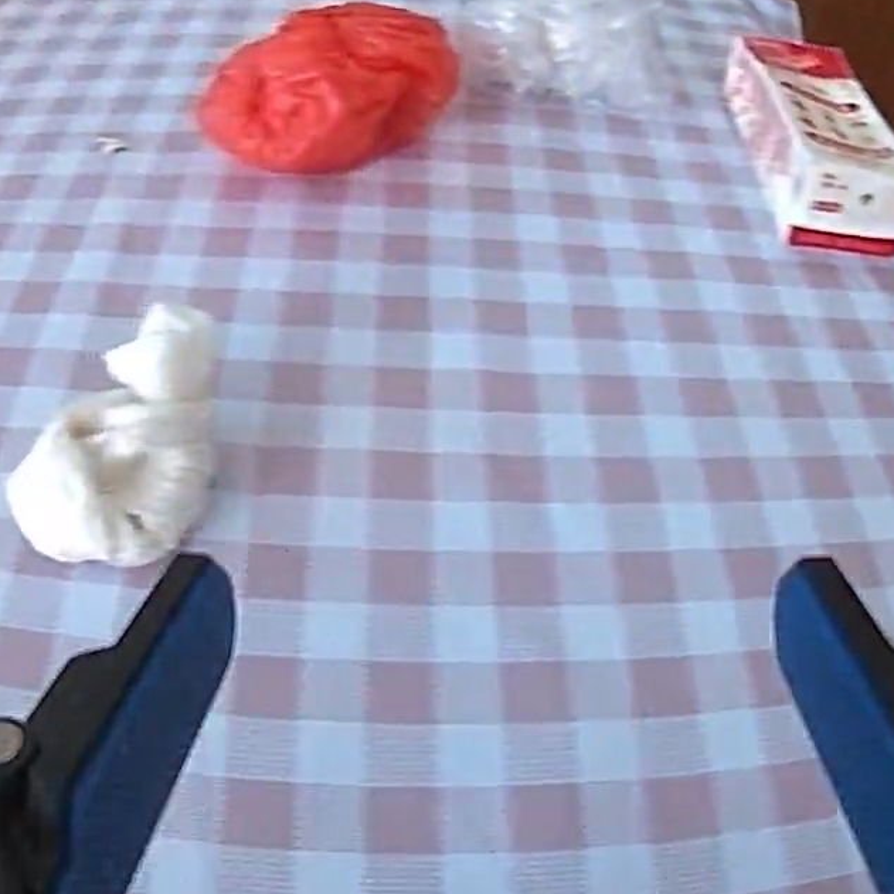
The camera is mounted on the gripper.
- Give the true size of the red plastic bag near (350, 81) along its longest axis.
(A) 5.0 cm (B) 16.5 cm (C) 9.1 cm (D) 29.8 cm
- C
